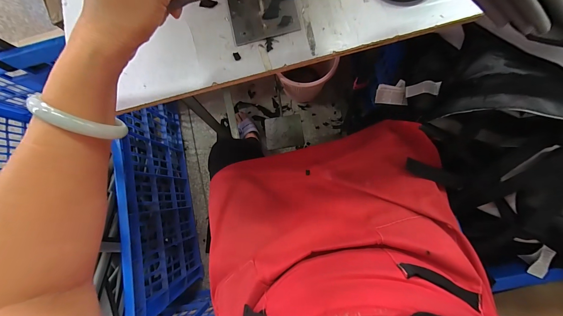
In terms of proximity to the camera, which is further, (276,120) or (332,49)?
(276,120)

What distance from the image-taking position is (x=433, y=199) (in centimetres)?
42.5

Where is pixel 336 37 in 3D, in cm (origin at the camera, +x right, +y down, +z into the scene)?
(7.5, -16.5, 33.8)

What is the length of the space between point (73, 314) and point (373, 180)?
440 mm

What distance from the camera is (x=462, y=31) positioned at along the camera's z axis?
438 millimetres

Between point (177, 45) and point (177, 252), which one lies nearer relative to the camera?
point (177, 45)

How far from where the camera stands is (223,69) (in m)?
0.348

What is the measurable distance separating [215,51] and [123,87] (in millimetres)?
143

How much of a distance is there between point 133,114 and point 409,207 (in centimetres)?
82.1

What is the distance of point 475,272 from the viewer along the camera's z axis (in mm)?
368

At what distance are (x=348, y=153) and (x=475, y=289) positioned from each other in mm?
295

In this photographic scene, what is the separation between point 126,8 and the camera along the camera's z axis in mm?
192

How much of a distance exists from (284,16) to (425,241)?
0.391 metres

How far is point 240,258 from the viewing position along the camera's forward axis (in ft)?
1.405

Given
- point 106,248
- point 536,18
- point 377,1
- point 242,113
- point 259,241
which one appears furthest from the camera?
point 242,113

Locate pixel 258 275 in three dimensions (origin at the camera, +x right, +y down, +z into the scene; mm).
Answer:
(-37, 188, 396)

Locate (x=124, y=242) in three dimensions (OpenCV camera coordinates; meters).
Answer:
(-0.388, 0.209, 0.612)

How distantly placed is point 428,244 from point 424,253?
0.052 ft

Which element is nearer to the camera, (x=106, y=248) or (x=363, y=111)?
(x=106, y=248)

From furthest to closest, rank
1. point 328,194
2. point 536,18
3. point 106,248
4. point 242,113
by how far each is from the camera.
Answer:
point 242,113
point 106,248
point 328,194
point 536,18

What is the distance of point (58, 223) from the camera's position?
200 millimetres

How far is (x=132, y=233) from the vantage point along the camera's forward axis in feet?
2.075

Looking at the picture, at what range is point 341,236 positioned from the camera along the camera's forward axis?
0.386 m
